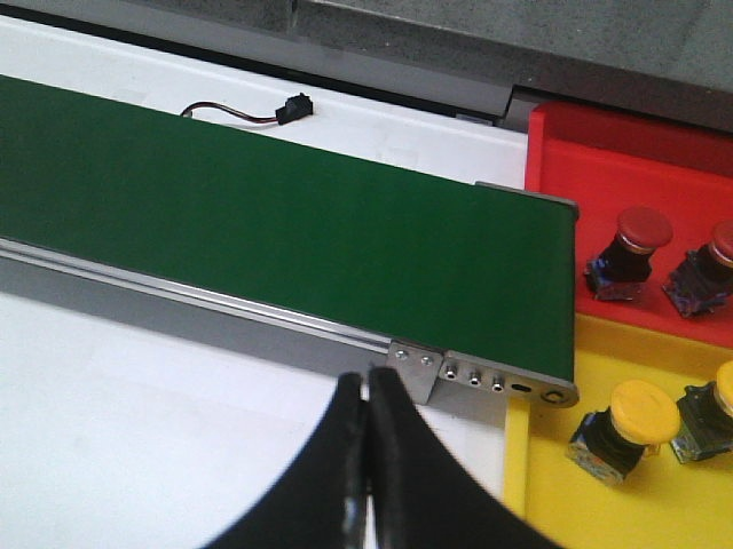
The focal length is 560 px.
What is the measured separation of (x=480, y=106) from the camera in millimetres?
585

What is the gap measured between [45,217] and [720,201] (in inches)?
22.43

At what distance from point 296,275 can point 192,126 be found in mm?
164

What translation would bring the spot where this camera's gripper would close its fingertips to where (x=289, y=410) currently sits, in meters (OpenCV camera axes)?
(-0.052, 0.068, 0.263)

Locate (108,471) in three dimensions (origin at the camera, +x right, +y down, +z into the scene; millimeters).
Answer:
(-155, 128, 346)

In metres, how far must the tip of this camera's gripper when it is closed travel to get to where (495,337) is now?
0.241

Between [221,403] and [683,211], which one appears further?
[683,211]

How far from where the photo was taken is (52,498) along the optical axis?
0.334 m

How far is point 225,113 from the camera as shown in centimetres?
56.2

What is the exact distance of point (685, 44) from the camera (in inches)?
20.88

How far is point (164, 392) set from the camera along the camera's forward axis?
1.244 feet

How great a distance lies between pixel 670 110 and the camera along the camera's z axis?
0.513m

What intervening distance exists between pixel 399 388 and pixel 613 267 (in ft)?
1.210

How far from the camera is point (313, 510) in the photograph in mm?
68

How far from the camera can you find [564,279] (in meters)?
0.375

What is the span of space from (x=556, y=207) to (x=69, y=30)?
0.564m

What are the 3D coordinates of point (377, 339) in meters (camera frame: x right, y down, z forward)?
(0.009, 0.047, 0.341)

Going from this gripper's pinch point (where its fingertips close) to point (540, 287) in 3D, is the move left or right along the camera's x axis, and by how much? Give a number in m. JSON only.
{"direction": "right", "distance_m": 0.113}

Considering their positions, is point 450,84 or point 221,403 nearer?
point 221,403

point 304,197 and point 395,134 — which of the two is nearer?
point 304,197

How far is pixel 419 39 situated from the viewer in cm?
52.7

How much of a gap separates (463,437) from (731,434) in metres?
0.162

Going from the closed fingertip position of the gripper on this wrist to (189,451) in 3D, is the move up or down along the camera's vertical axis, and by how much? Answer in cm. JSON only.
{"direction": "down", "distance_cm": 8.8}

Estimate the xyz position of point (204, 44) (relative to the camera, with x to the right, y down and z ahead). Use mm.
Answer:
(-170, -233, 609)

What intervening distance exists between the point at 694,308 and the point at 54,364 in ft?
1.528

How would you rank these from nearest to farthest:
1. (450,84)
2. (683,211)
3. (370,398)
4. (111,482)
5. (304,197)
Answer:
(370,398) → (111,482) → (304,197) → (683,211) → (450,84)

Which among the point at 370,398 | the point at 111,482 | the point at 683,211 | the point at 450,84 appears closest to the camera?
the point at 370,398
